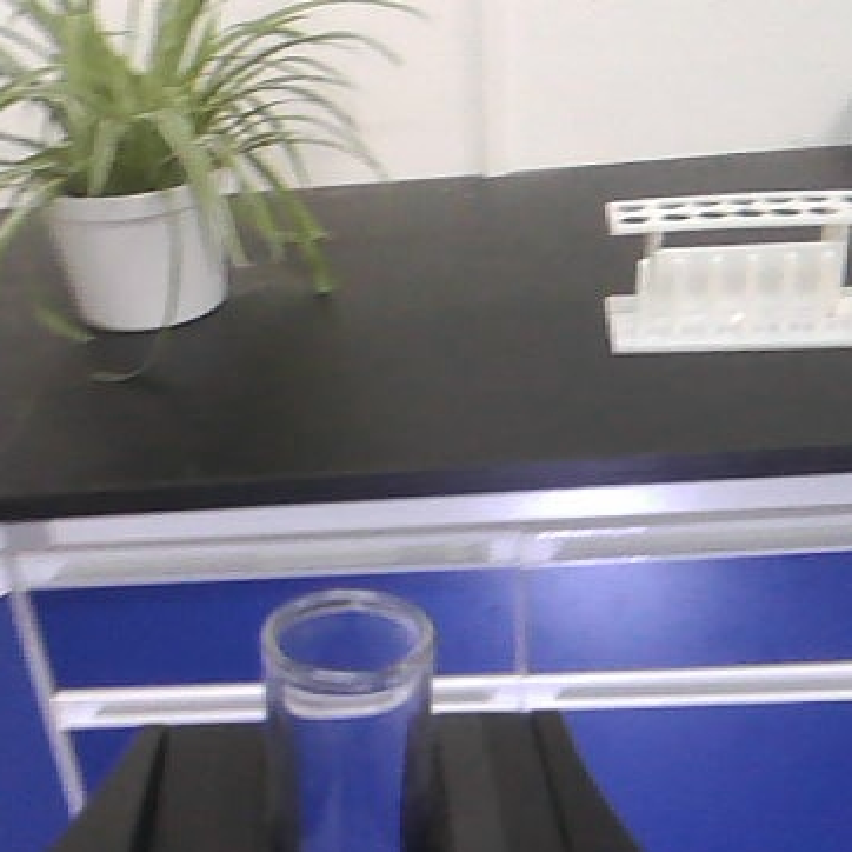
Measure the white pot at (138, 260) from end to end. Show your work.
Real size ≈ 14.2 cm
Edges: (64, 268), (221, 252)
Size in pixels = √((221 - 64)² + (268 - 252)²) = 158 px
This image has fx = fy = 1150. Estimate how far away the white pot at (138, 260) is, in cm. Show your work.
Distance = focal length × real size / size in pixels = 1150 × 14.2 / 158 = 103.4 cm
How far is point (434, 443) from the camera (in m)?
0.832
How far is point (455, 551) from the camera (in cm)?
86.7
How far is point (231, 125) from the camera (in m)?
1.066
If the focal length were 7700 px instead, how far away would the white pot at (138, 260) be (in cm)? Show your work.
Distance = focal length × real size / size in pixels = 7700 × 14.2 / 158 = 692.0 cm
